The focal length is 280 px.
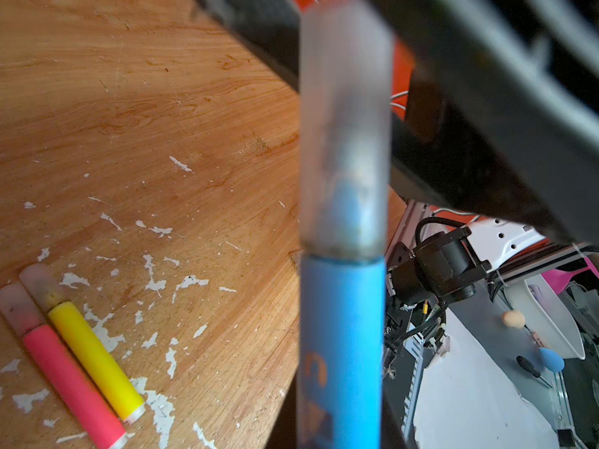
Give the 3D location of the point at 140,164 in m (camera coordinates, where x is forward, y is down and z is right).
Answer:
(0.332, -0.063, -0.176)

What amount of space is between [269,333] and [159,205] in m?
0.177

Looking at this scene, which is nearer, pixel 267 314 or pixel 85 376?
pixel 85 376

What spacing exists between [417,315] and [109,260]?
42.9 centimetres

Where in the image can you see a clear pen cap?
(344, 127)

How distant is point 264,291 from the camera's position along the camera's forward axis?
33.6 cm

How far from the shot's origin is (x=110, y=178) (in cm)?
30.9

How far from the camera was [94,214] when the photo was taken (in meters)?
0.285

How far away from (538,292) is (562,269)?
0.094 m

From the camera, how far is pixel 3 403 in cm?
20.6

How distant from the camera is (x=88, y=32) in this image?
0.381 meters

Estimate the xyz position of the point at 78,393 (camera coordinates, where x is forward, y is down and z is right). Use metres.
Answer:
(0.215, 0.109, -0.151)

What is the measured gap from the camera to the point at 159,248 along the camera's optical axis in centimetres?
30.1

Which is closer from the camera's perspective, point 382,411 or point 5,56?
point 382,411

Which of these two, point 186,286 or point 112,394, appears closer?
point 112,394

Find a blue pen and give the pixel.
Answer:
(340,343)

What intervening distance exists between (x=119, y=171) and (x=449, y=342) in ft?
1.734

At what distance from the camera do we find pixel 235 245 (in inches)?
13.57

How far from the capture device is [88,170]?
11.85 inches
